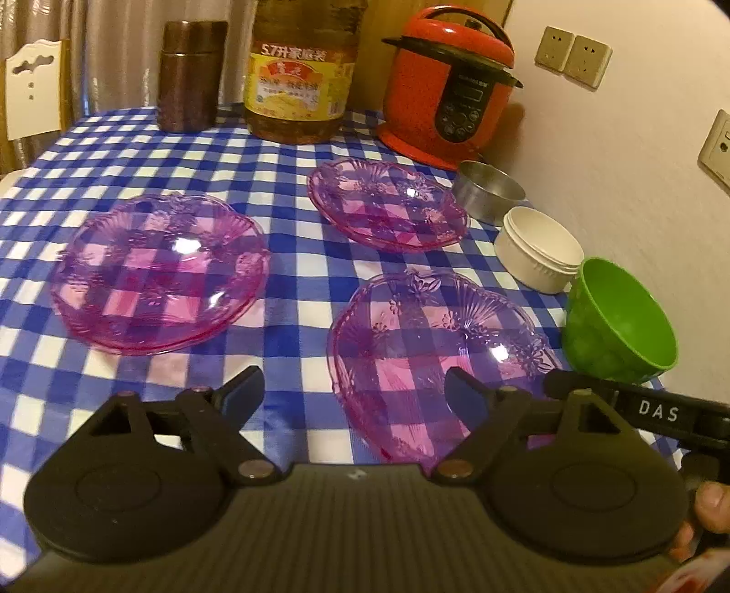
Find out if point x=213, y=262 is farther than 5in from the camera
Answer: yes
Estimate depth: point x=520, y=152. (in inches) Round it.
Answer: 23
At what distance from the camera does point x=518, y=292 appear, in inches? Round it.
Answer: 14
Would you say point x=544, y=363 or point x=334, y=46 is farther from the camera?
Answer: point x=334, y=46
